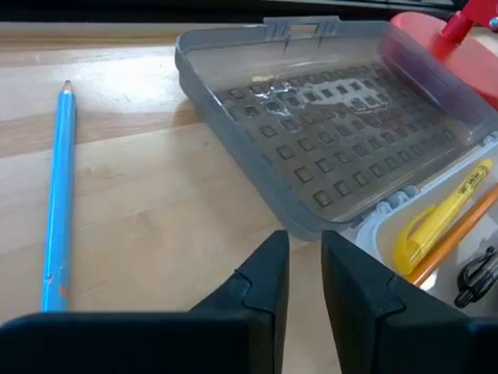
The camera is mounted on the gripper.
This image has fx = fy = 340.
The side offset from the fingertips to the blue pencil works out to ninety-two millimetres to the left.
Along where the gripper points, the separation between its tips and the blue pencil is thirteen millimetres.
